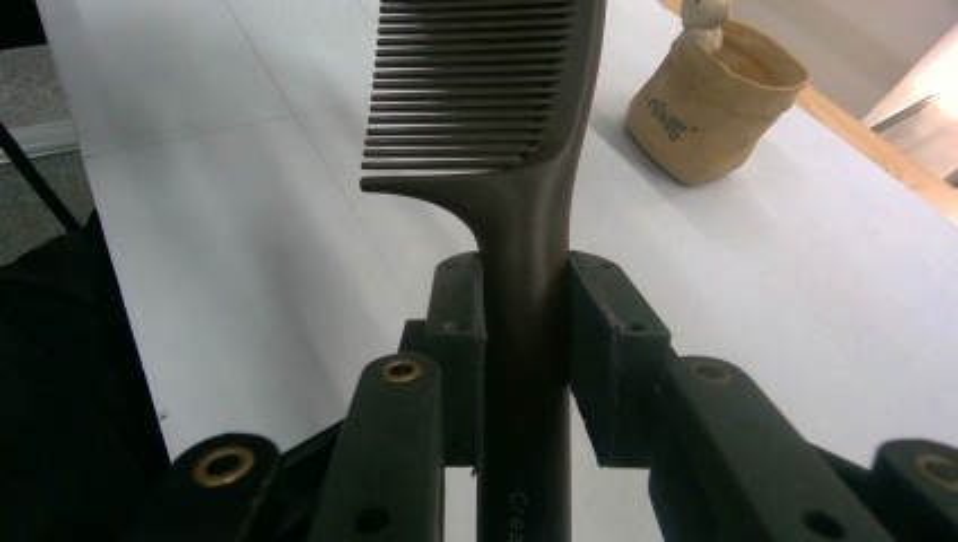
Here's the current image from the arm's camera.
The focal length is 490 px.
**Question:** Does the width of the cup exceed 200 millimetres?
(1) Yes (2) No
**Answer:** 2

**Question:** If I'm looking through this camera, how far away is the cup?
(1) 551 millimetres (2) 281 millimetres
**Answer:** 2

